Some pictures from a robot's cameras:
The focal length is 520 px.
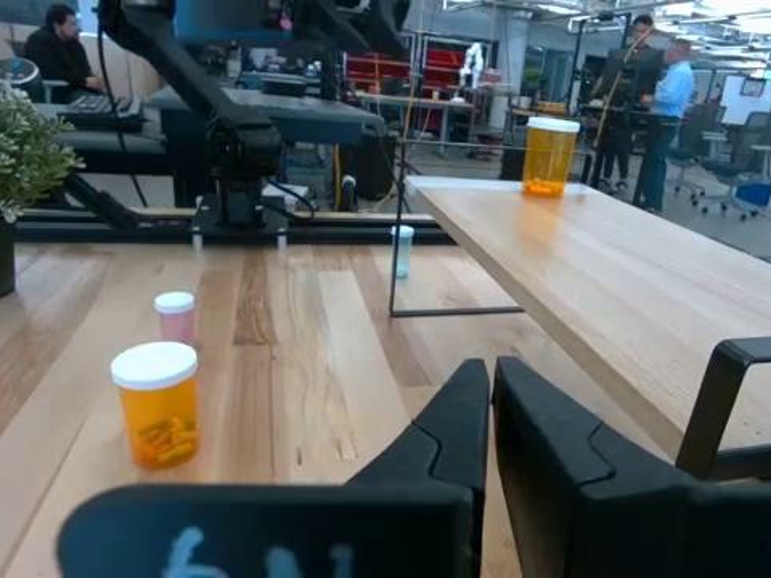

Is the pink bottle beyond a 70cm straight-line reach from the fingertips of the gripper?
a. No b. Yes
a
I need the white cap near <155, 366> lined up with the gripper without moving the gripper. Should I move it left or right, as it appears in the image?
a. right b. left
a
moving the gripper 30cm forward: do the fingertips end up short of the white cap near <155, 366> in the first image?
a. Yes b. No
b
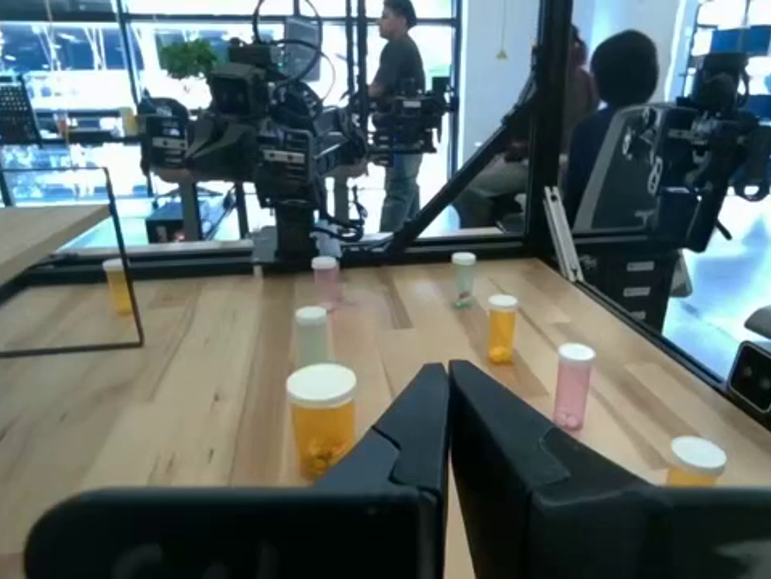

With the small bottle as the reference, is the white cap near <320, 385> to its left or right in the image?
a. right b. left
b
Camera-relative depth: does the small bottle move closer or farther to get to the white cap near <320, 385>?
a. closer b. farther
a
